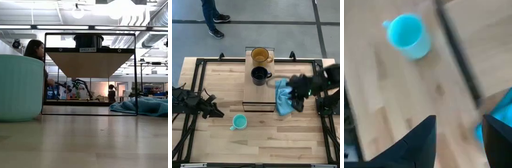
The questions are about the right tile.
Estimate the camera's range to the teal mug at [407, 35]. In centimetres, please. Around 48.3 centimetres.
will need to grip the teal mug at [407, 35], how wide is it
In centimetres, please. Around 9.1 centimetres.
